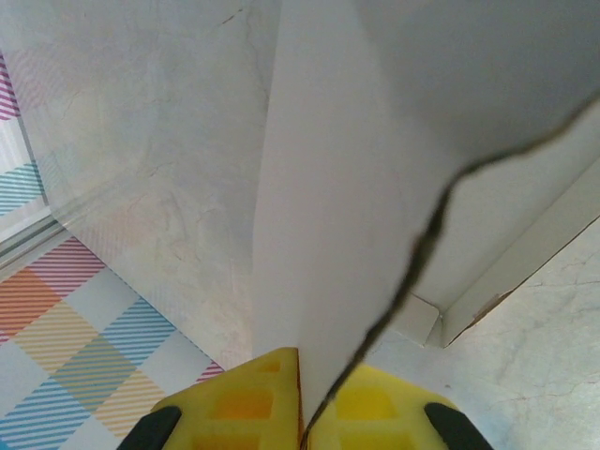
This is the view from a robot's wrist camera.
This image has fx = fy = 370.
The real-world distance between the point at (x=569, y=356) and the point at (x=199, y=310) is approximately 16.2 inches.
The real-world distance between the point at (x=478, y=202) and the point at (x=562, y=307) is approximately 3.1 inches.
The real-world distance between the point at (x=274, y=416) and the point at (x=209, y=286) is approximately 15.2 inches.
